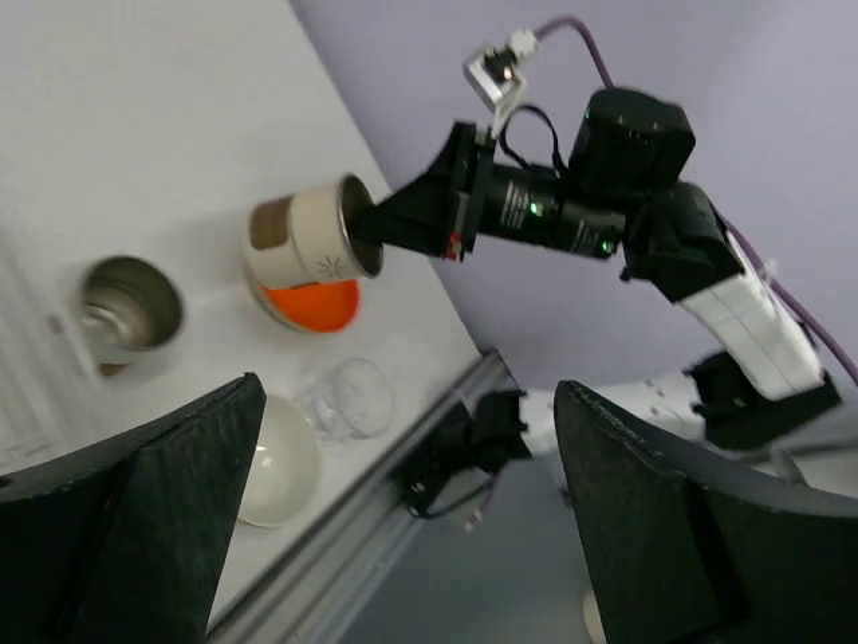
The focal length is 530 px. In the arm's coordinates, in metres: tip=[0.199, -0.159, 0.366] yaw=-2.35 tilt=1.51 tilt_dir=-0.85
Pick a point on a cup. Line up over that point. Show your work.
Cup: at (299, 244)
Spot straight below the gripper: (19, 549)
Offset right in the image ≈ 0.046 m
Offset up in the image ≈ 0.184 m
Image right, in the arm's axes = (cos(yaw), sin(yaw)) = (cos(-2.35), sin(-2.35)) = (-0.703, -0.711)
Image up, in the arm's axes = (-sin(yaw), cos(yaw)) = (0.711, -0.703)
Move = offset right × image right + offset up × image up = 0.046 × (-0.703, -0.711) + 0.184 × (0.711, -0.703) = (0.098, -0.162) m
Target = tip + move = (0.199, -0.159) + (0.098, -0.162) = (0.297, -0.321) m
Distance to move = √(0.098² + (-0.162)²) = 0.189 m
Lined up already (within 0.02 m)? 0.189 ≥ 0.02, so no
